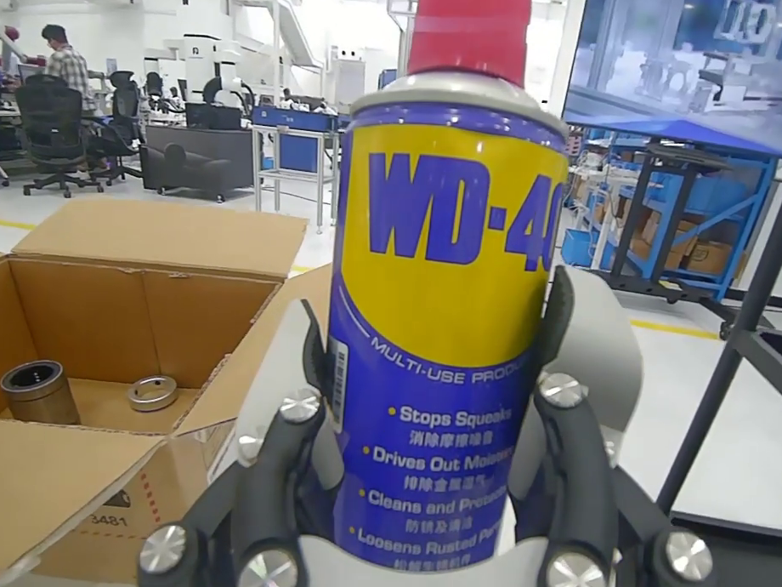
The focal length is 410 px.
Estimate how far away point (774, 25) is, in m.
2.250
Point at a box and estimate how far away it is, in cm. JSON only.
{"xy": [11, 485], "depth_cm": 17.6}
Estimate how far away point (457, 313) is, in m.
0.088
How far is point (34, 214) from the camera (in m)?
2.705
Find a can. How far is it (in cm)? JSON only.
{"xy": [445, 282], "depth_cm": 8.6}
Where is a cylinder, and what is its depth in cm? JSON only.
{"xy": [39, 390], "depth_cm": 35.1}
